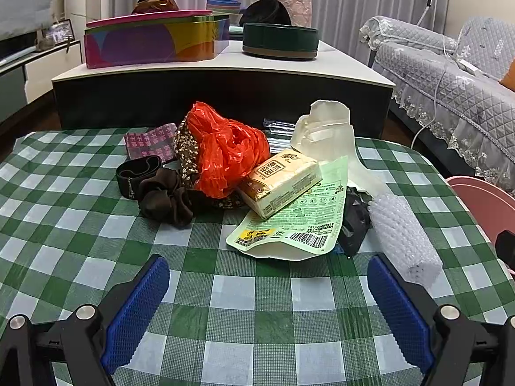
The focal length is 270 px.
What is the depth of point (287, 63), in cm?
41.0
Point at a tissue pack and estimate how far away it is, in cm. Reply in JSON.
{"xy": [281, 181], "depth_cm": 24.7}
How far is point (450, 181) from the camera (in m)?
0.42
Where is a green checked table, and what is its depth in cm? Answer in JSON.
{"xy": [261, 319], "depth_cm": 17.6}
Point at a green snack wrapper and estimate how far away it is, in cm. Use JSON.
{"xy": [301, 225], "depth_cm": 22.9}
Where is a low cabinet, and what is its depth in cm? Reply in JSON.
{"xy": [221, 83], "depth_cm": 37.3}
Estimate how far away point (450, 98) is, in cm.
84.4
